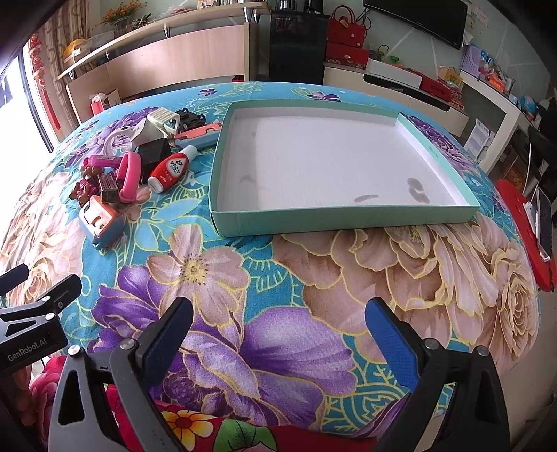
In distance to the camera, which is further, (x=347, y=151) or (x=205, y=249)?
(x=347, y=151)

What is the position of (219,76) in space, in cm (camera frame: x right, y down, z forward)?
(-40.6, -114.6, 113.8)

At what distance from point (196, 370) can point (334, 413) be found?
0.094 meters

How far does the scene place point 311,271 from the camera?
0.510 ft

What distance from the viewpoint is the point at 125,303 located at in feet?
0.434

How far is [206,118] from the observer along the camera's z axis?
0.997 ft

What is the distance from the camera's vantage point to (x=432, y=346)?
2.36 inches

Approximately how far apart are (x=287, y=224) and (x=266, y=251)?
0.027 metres

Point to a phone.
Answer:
(545, 223)

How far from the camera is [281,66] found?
0.965 meters

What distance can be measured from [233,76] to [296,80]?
19.89 inches

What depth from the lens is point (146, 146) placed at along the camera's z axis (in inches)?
8.32

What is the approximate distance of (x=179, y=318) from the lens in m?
0.091

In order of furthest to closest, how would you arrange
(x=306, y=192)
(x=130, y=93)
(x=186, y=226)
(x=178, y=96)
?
(x=130, y=93)
(x=178, y=96)
(x=306, y=192)
(x=186, y=226)

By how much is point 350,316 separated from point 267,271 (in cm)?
6.8

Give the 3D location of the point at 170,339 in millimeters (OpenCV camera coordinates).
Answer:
(-48, 45, 79)

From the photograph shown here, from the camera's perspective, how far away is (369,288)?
0.147 metres

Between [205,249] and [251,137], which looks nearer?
[205,249]
